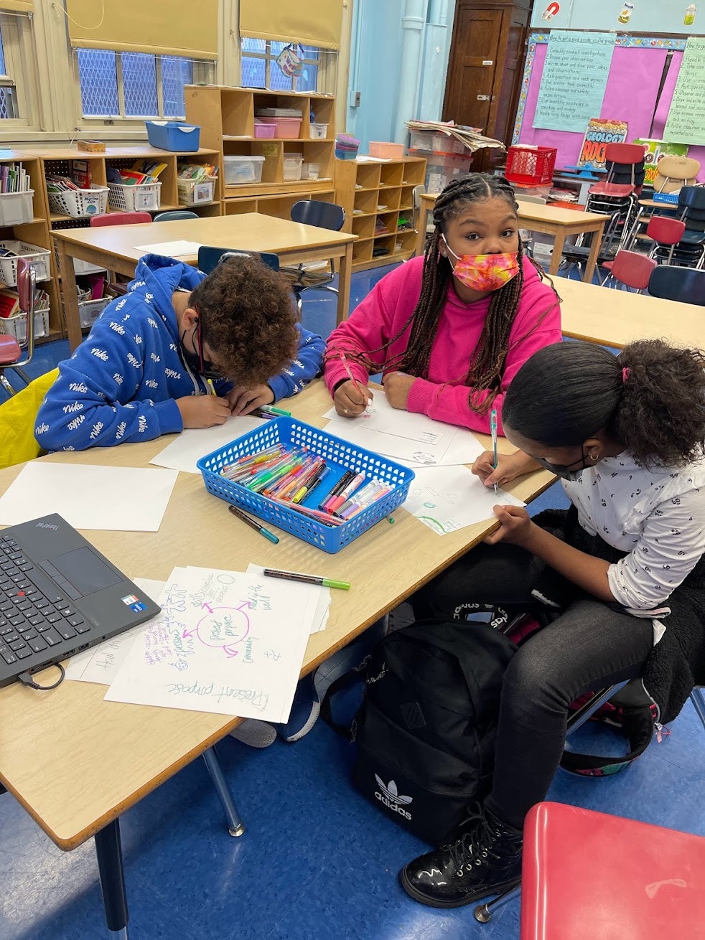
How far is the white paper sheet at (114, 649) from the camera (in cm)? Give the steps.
Edges: (145, 578), (84, 682)
Actual span parallel to the image plane ≈ 15.8 cm
Apparent span = √((145 - 84)² + (682 - 578)²) = 121 px
Focal length ≈ 660 px
Depth = focal length · actual span / apparent span = 660 · 15.8 / 121 = 86.2 cm
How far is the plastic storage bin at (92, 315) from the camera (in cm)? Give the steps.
Edges: (110, 296), (83, 333)
Actual span parallel to the image plane ≈ 28.4 cm
Apparent span = √((110 - 83)² + (333 - 296)²) = 46 px
Depth = focal length · actual span / apparent span = 660 · 28.4 / 46 = 407.5 cm
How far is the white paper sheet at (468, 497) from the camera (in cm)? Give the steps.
Edges: (402, 504), (523, 504)
Actual span parallel to the image plane ≈ 24.3 cm
Apparent span = 523 - 402 = 121 px
Depth = focal length · actual span / apparent span = 660 · 24.3 / 121 = 132.5 cm
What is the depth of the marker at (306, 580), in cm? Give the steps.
Edges: (262, 570), (350, 587)
Actual span parallel to the image plane ≈ 14.1 cm
Apparent span = √((350 - 262)² + (587 - 570)²) = 90 px
Depth = focal length · actual span / apparent span = 660 · 14.1 / 90 = 103.4 cm
